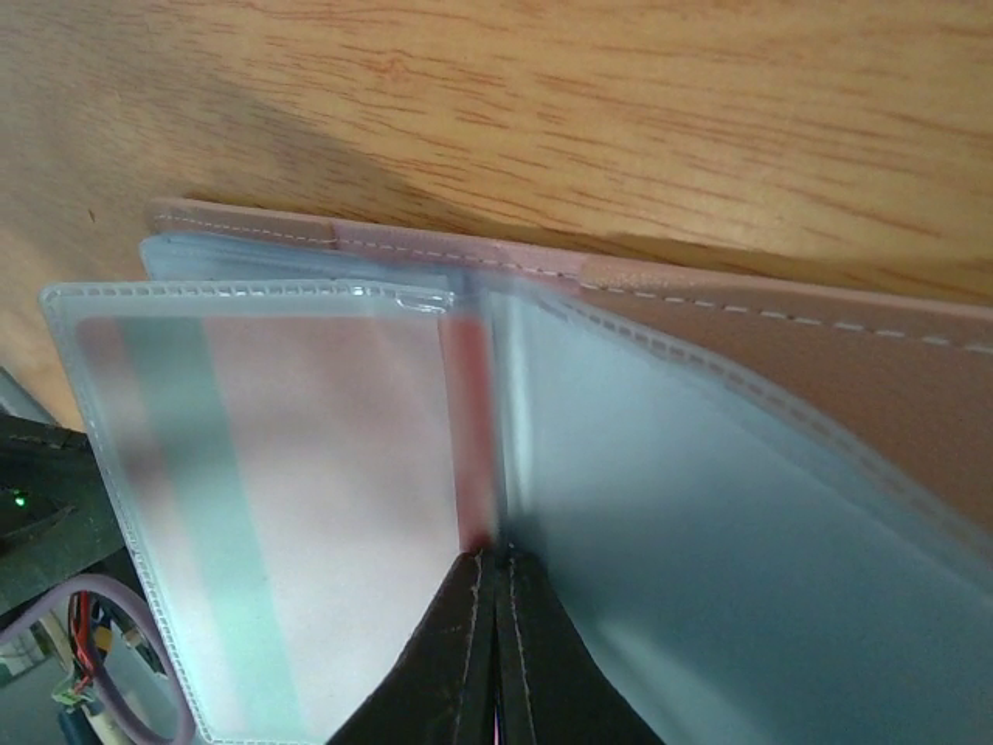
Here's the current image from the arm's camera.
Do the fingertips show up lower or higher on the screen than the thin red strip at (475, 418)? lower
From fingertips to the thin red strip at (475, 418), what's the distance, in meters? 0.028 m
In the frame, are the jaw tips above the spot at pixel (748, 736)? yes
